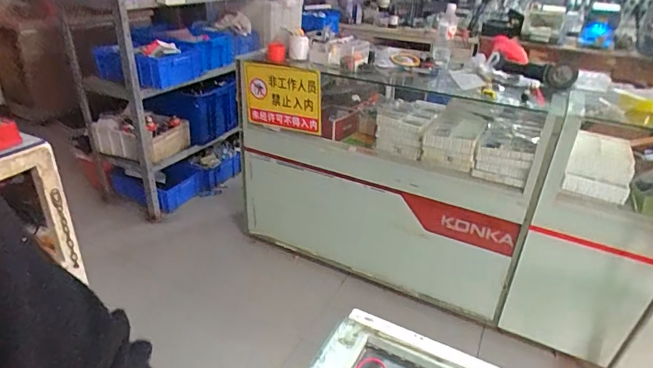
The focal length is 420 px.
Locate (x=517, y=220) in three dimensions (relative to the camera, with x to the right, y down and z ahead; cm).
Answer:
(62.1, 12.0, 137.7)

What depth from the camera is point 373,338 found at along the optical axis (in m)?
0.482

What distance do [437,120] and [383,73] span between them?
26.3 centimetres

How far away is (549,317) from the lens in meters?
1.453

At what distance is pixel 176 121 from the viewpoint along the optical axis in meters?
2.129

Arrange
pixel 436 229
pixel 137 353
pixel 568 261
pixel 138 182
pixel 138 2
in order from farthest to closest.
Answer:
pixel 138 182, pixel 138 2, pixel 436 229, pixel 568 261, pixel 137 353

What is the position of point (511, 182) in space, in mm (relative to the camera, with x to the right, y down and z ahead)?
(581, -5, 1328)

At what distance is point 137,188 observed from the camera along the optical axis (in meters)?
2.128

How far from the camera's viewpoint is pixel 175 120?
212.5 cm

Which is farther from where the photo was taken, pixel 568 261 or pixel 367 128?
pixel 367 128

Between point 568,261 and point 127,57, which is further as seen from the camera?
point 127,57

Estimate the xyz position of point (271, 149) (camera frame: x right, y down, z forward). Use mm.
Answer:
(-224, -141, 1742)

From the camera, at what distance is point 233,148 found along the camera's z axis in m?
2.445

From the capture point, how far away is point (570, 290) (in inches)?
54.35

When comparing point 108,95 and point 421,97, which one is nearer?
point 421,97

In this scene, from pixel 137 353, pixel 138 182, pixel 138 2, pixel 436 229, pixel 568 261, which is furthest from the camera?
pixel 138 182

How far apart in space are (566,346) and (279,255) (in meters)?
1.182

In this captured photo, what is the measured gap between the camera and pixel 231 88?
85.01 inches

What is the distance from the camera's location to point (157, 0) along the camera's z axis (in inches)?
67.85

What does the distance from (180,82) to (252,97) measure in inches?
19.09

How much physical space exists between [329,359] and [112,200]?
2099 millimetres

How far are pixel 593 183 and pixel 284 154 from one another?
1.064 metres

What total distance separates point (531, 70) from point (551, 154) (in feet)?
1.083
